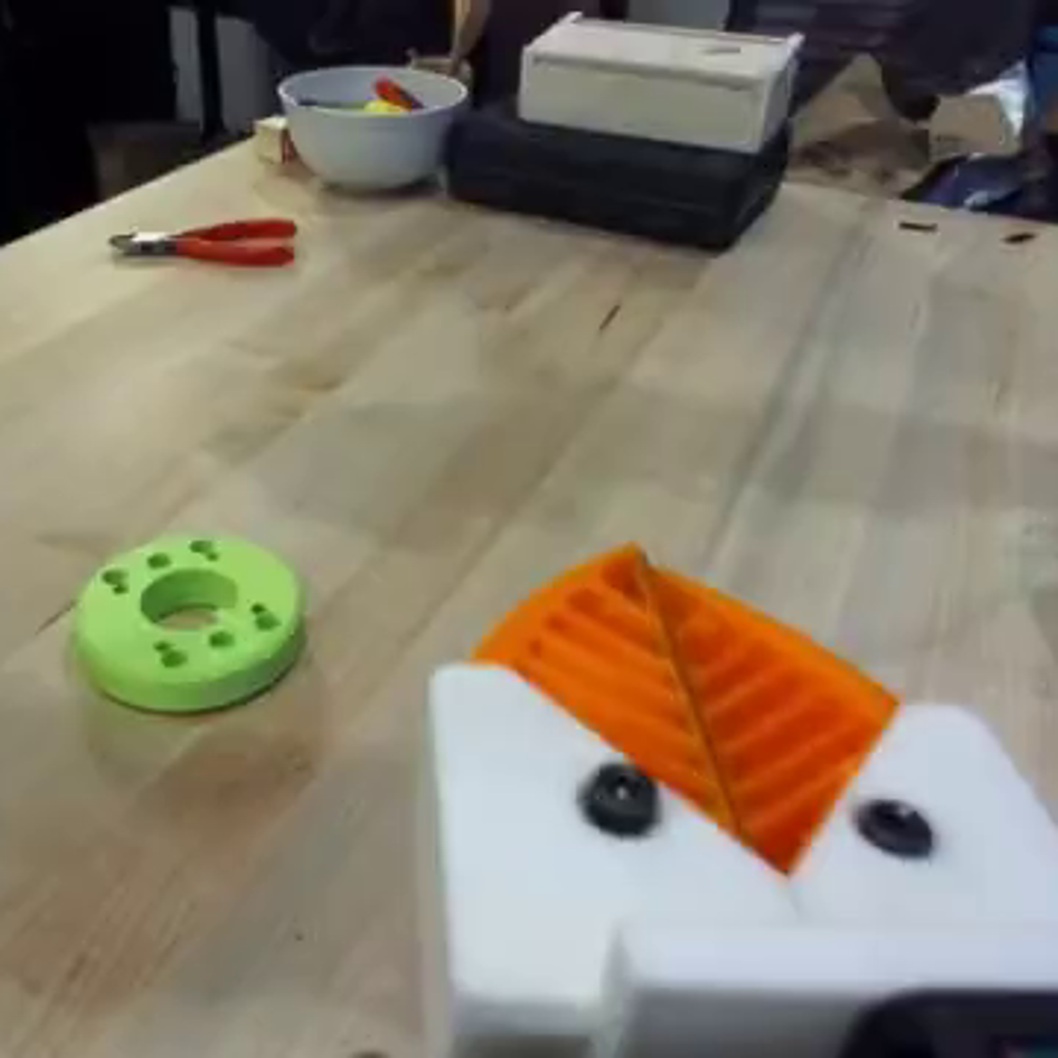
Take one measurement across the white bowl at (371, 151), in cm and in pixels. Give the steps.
Real size ≈ 12.4 cm
Edge pixels: (289, 127), (448, 127)
Apparent size = 448 - 289 = 159 px
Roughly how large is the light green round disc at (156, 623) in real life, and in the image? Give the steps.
Real size ≈ 8.6 cm
Edge pixels: (74, 623), (301, 623)
Apparent size = 301 - 74 = 227 px
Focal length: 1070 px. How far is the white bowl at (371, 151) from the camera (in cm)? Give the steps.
Depth = focal length · real size / apparent size = 1070 · 12.4 / 159 = 83.4 cm
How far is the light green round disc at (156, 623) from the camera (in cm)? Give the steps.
Depth = focal length · real size / apparent size = 1070 · 8.6 / 227 = 40.5 cm
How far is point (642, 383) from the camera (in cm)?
61.3
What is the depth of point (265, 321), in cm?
67.7
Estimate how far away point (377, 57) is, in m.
1.670
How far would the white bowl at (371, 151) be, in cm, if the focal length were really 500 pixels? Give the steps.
Depth = focal length · real size / apparent size = 500 · 12.4 / 159 = 39.0 cm
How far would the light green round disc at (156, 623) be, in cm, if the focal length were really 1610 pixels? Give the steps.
Depth = focal length · real size / apparent size = 1610 · 8.6 / 227 = 61.0 cm
